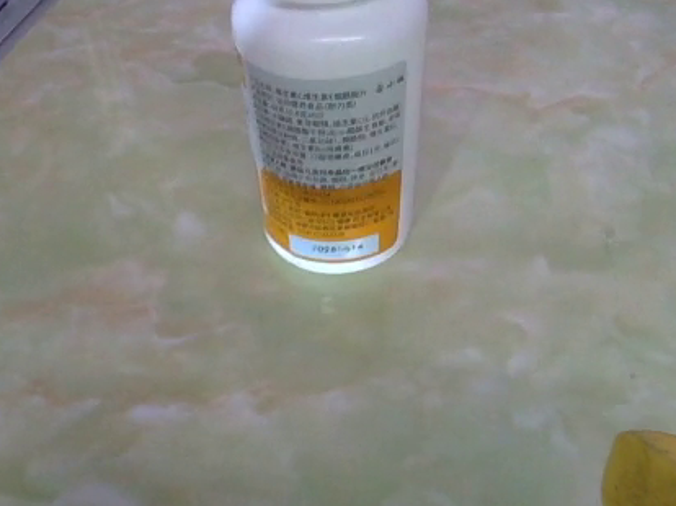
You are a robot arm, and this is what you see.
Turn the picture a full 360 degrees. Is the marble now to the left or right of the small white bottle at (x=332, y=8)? left
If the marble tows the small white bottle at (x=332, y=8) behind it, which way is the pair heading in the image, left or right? left
